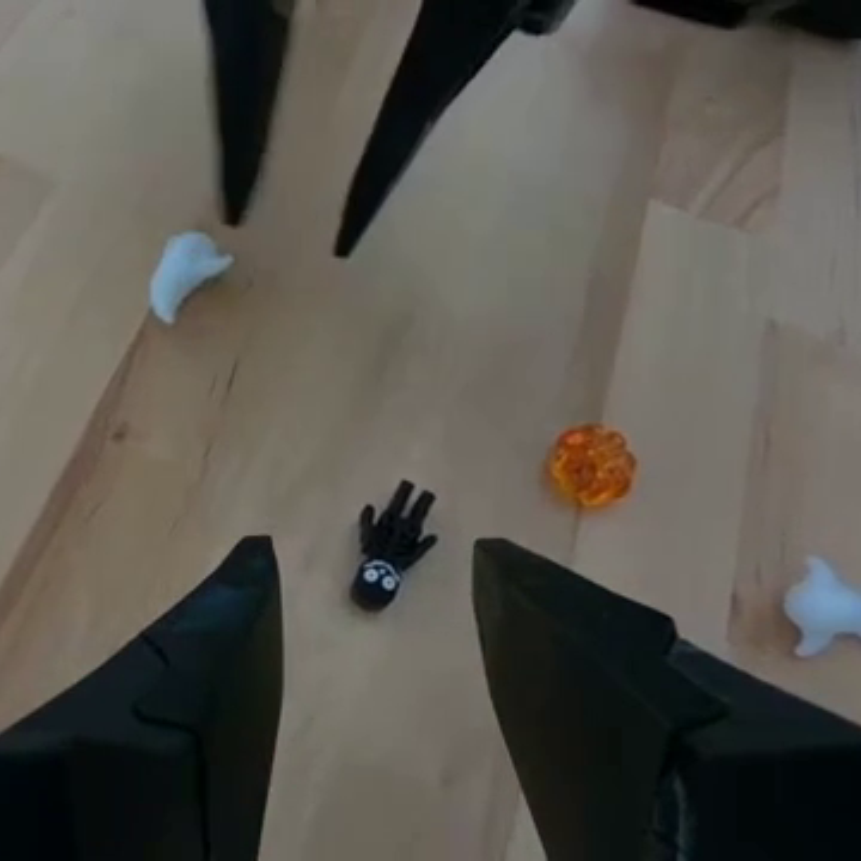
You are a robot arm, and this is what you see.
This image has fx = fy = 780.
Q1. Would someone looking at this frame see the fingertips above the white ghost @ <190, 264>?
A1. no

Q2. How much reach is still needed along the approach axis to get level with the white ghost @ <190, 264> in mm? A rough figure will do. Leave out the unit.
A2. 143

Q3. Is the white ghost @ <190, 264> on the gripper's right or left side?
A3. left

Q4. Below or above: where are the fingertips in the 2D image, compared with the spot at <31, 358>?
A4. below

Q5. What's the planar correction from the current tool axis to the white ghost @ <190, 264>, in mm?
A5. left: 51 / up: 25

